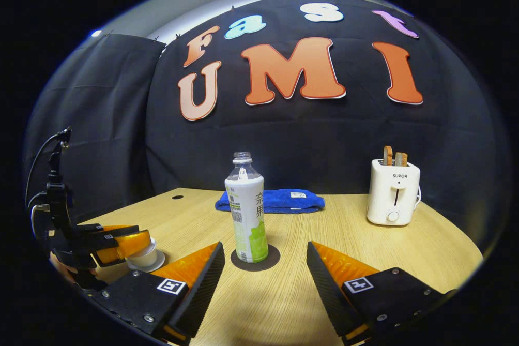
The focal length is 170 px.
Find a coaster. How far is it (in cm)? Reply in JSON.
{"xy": [254, 267], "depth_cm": 24.6}
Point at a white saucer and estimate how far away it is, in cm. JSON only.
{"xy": [159, 261], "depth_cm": 22.2}
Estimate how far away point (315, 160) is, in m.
0.515
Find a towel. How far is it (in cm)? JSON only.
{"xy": [286, 201], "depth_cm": 48.0}
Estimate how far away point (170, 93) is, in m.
0.712
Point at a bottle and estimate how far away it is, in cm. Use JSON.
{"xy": [244, 181], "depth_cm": 21.4}
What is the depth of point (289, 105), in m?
0.489
